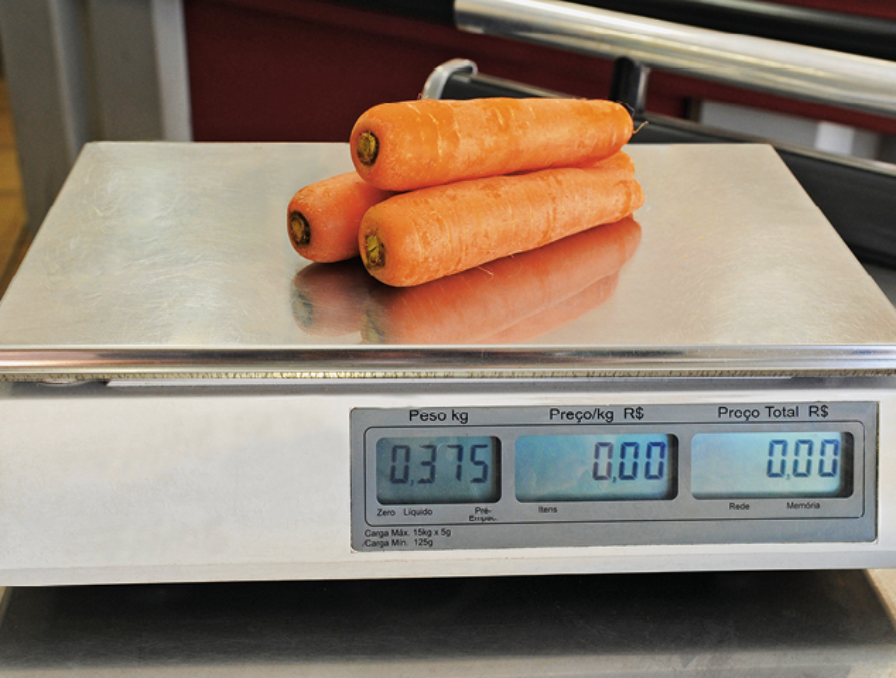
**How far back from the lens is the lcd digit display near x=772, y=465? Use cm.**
59.8 cm

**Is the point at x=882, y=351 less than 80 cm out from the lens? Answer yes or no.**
yes

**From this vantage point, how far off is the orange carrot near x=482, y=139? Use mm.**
672 mm

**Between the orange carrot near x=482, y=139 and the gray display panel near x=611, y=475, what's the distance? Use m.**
0.171 m

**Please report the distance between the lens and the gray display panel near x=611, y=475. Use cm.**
59.5 cm

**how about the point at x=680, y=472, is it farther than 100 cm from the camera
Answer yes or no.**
no

